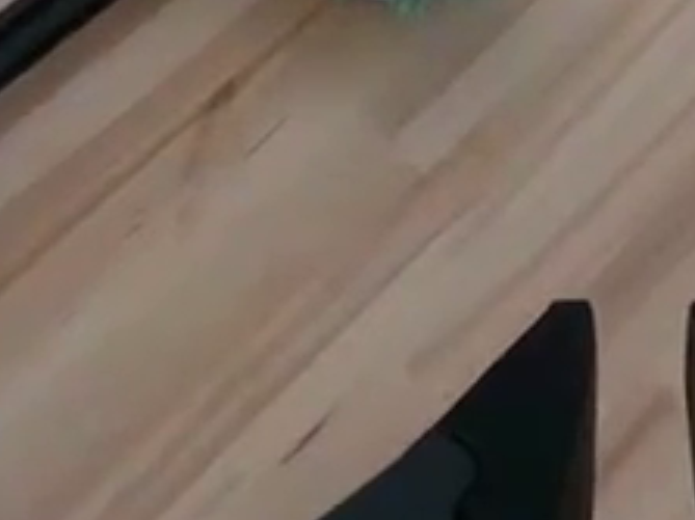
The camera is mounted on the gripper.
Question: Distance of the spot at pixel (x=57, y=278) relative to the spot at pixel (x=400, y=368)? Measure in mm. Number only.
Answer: 151

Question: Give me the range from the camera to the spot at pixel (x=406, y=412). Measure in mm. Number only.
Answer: 460

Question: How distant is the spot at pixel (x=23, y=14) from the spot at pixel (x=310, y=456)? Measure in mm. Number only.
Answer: 229

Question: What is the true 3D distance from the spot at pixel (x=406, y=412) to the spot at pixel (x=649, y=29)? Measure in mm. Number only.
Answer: 226

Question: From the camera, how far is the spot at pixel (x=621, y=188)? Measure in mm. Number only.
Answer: 478

